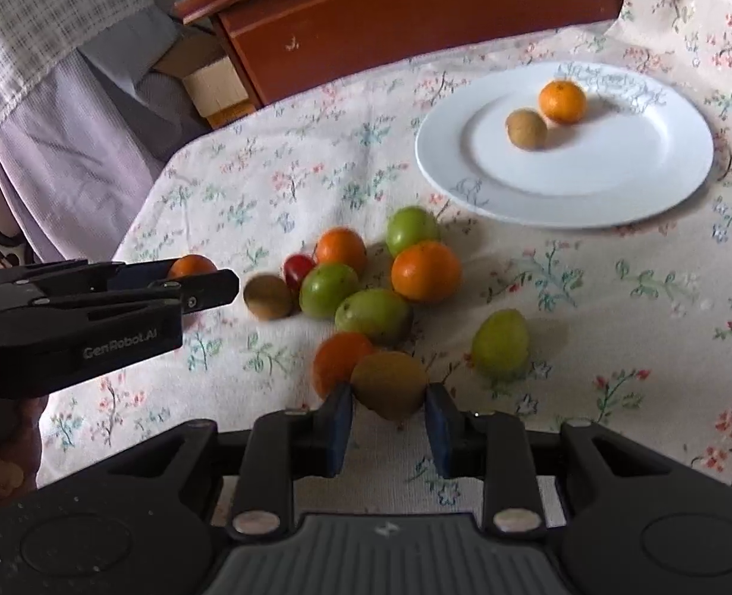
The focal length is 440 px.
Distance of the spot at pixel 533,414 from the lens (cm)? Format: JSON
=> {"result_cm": 16.5}
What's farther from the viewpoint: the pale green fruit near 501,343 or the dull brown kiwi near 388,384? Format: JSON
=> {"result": "pale green fruit"}
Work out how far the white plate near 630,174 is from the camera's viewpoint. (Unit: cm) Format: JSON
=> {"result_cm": 22.2}
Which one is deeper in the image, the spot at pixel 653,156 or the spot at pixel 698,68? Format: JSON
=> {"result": "spot at pixel 698,68"}
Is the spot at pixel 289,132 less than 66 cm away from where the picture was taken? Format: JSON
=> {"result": true}
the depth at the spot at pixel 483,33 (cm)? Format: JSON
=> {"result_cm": 37.3}
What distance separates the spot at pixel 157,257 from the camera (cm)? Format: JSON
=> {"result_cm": 35.3}
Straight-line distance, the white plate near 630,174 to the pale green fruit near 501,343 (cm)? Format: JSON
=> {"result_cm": 14.7}
